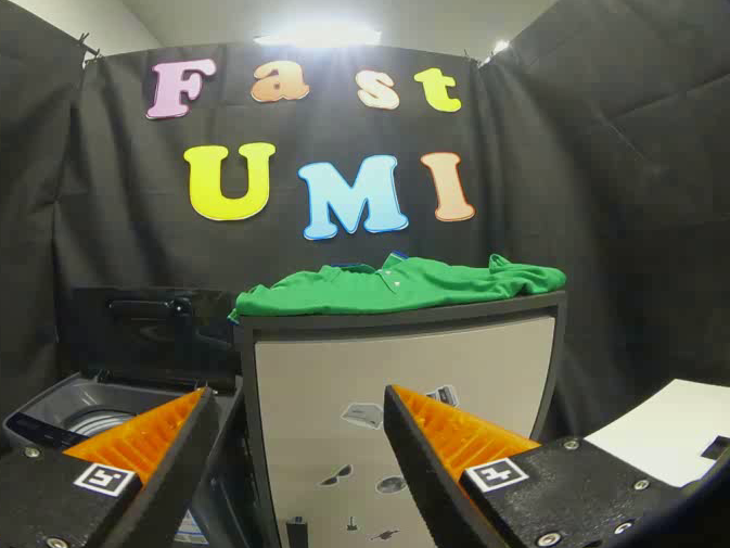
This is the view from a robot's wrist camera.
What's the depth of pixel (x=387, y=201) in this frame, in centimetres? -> 118.8
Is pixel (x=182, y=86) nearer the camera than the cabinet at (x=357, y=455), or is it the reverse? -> cabinet at (x=357, y=455)
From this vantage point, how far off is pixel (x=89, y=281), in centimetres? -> 90.1
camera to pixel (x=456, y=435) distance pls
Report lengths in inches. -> 4.3
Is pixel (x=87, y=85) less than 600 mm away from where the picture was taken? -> no
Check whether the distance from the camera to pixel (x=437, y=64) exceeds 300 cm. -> no
